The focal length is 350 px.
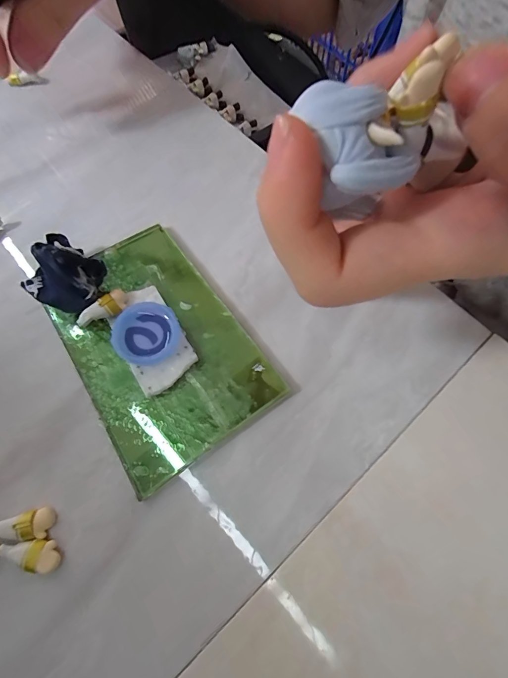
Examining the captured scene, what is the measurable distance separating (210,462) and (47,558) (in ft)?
0.204

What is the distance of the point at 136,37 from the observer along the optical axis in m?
0.219

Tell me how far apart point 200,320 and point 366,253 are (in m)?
0.084

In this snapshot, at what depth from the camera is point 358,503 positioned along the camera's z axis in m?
0.129

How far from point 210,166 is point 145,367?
0.377 feet

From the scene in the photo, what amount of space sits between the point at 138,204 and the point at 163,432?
115 millimetres

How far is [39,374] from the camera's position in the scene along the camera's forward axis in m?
0.148

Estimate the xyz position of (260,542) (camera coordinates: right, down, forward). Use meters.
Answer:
(0.002, 0.072, 0.125)

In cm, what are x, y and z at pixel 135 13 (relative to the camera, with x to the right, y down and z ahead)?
(-6.9, -19.0, 20.7)

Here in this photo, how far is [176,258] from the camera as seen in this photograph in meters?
0.164

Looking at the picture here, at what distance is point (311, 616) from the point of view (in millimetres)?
115

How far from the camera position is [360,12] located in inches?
11.12

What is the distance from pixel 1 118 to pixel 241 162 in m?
0.140

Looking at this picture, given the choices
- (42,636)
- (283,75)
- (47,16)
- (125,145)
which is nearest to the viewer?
(42,636)

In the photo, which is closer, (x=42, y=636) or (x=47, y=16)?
(x=42, y=636)

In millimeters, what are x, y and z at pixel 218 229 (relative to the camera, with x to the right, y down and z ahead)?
(-18, -54, 175)

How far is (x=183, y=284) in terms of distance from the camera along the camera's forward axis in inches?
6.22

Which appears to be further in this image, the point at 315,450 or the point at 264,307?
the point at 264,307

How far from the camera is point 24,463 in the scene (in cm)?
13.5

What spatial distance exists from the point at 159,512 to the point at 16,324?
0.103 m

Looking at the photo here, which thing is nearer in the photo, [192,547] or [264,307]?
[192,547]

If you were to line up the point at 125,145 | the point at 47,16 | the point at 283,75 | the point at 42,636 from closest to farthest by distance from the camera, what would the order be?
the point at 42,636
the point at 47,16
the point at 125,145
the point at 283,75

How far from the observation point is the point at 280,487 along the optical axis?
0.430 feet
